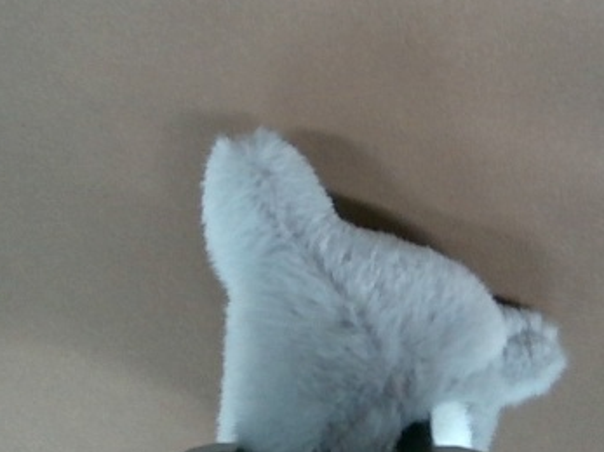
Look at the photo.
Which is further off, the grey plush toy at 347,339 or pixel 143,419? Pixel 143,419
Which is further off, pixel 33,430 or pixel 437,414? Pixel 33,430
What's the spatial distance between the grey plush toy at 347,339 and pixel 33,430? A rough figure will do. Around 136mm
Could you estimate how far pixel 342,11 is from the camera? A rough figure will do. Around 151mm
